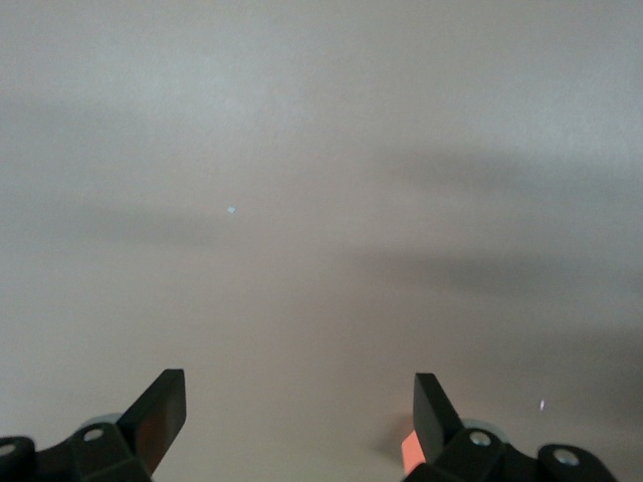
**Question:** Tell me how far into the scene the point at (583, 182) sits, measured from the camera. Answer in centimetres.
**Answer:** 36.2cm

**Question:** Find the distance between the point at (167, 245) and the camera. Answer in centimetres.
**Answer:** 41.0cm

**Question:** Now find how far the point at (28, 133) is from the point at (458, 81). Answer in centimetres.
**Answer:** 41.9cm

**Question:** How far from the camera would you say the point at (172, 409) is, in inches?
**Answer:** 5.4in

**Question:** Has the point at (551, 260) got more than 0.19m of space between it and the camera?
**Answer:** yes

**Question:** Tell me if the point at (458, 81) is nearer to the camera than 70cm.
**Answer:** yes

